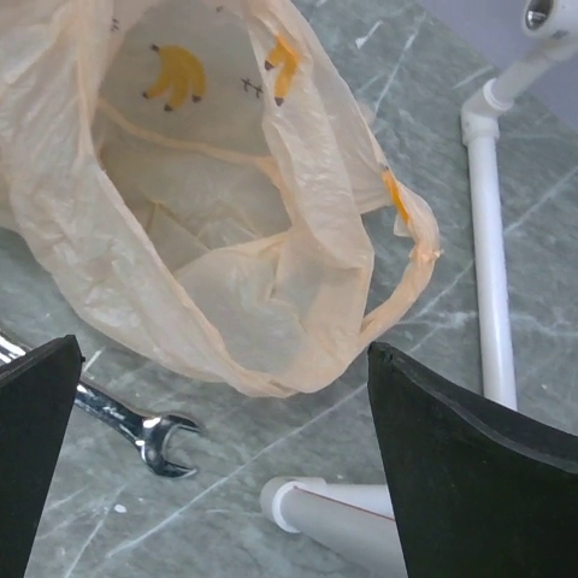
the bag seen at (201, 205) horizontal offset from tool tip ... left by 0.028 m
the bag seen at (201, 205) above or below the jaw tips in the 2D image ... above
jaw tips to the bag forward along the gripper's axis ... 0.259 m
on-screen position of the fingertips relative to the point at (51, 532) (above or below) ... above
